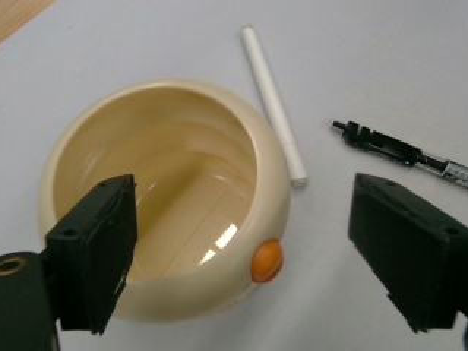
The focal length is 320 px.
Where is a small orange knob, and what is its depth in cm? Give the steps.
Position in the image: (266, 261)
Edge pixels: (266, 240), (266, 281)
Apparent size = 281 - 240 = 41 px
Physical size ≈ 1.5 cm
Distance from the camera = focal length · physical size / apparent size = 320 · 1.5 / 41 = 11.7 cm
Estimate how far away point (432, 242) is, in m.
0.067
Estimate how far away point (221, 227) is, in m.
0.209
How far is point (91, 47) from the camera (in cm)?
28.4
